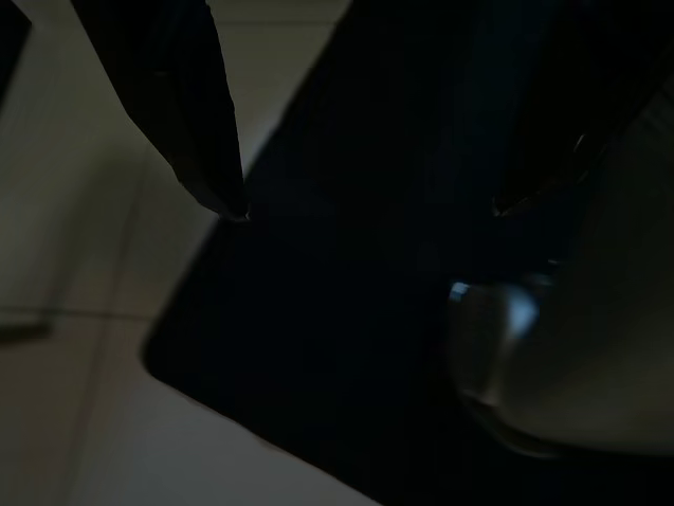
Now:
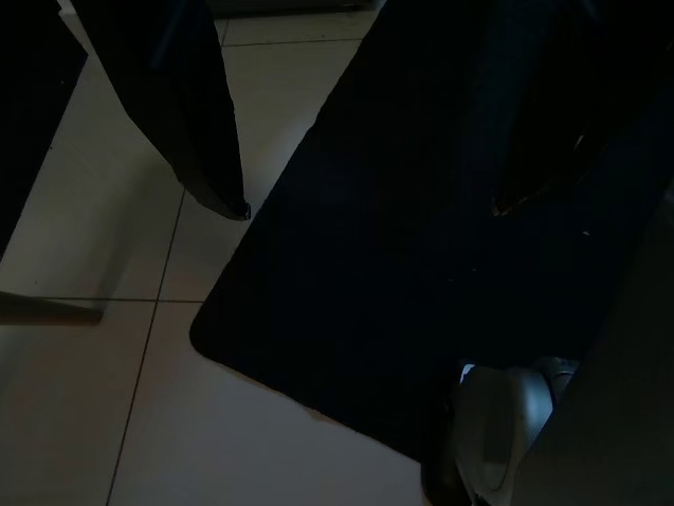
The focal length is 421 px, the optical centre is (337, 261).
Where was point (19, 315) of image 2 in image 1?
out of view
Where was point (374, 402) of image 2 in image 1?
[325, 434]
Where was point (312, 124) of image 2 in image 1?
[278, 124]
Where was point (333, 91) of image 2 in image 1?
[300, 85]
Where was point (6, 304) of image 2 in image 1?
out of view
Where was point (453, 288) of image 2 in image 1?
[412, 317]
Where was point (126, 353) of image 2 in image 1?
[75, 372]
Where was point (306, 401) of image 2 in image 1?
[257, 430]
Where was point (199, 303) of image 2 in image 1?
[149, 320]
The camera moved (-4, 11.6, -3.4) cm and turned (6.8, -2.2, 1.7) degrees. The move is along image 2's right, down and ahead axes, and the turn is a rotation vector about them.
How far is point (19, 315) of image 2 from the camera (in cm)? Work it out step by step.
Same point in image 1: out of view, so can't triangulate
Estimated depth ≈ 55.1 cm
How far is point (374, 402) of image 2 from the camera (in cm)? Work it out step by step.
Same point in image 1: (325, 434)
Lens distortion: small
Corrected for the turn = (325, 434) rotated by (-6.8, 2.2, -1.7) degrees = (347, 496)
Shift in y = 496 - 402 = 94 px
Pixels from centre = 496 - 261 = 235 px
Depth = (focal length * move down - pixels from centre * move ahead) / shift = (421 * 11.6 - 235 * (-3.4)) / 94 = (4883.6 - (-799)) / 94 = 5682.6 / 94 = 60.5 cm
